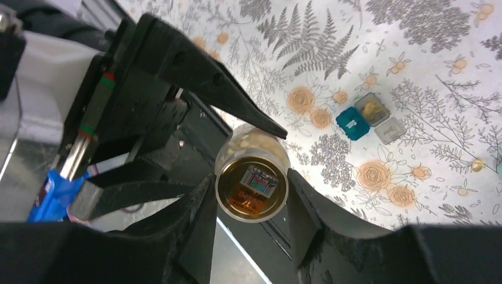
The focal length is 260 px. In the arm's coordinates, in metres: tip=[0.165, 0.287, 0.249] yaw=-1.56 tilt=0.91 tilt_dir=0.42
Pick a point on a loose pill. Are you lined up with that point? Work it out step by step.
Loose pill: at (478, 165)
Where the gripper would land if it went straight down: (332, 146)
Error right in the picture ≈ 0.164 m
Error up in the picture ≈ -0.018 m
Picture right, in the arm's axes = (cos(yaw), sin(yaw)) = (cos(-1.56), sin(-1.56)) = (0.011, -1.000)
Picture up, in the arm's axes = (-sin(yaw), cos(yaw)) = (1.000, 0.011)
Move = error right · picture right + error up · picture up = 0.164 · (0.011, -1.000) + (-0.018) · (1.000, 0.011) = (-0.016, -0.164) m
New position = tip + move = (0.165, 0.287) + (-0.016, -0.164) = (0.149, 0.123) m
Length of the move = √((-0.016)² + (-0.164)²) = 0.165 m
Lined up (within 0.02 m)? 0.165 ≥ 0.02, so no
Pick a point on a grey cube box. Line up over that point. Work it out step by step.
Grey cube box: at (374, 109)
Where the gripper would land if it went straight down: (332, 146)
Error right in the picture ≈ 0.055 m
Error up in the picture ≈ 0.048 m
Picture right, in the arm's axes = (cos(yaw), sin(yaw)) = (cos(-1.56), sin(-1.56)) = (0.011, -1.000)
Picture up, in the arm's axes = (-sin(yaw), cos(yaw)) = (1.000, 0.011)
Move = error right · picture right + error up · picture up = 0.055 · (0.011, -1.000) + 0.048 · (1.000, 0.011) = (0.049, -0.054) m
New position = tip + move = (0.165, 0.287) + (0.049, -0.054) = (0.214, 0.233) m
Length of the move = √(0.049² + (-0.054)²) = 0.073 m
Already lined up (within 0.02 m)? 0.073 ≥ 0.02, so no
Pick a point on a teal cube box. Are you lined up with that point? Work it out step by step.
Teal cube box: at (352, 123)
Where the gripper would land if it went straight down: (332, 146)
Error right in the picture ≈ 0.029 m
Error up in the picture ≈ 0.032 m
Picture right, in the arm's axes = (cos(yaw), sin(yaw)) = (cos(-1.56), sin(-1.56)) = (0.011, -1.000)
Picture up, in the arm's axes = (-sin(yaw), cos(yaw)) = (1.000, 0.011)
Move = error right · picture right + error up · picture up = 0.029 · (0.011, -1.000) + 0.032 · (1.000, 0.011) = (0.032, -0.029) m
New position = tip + move = (0.165, 0.287) + (0.032, -0.029) = (0.197, 0.258) m
Length of the move = √(0.032² + (-0.029)²) = 0.043 m
Lined up (within 0.02 m)? 0.043 ≥ 0.02, so no
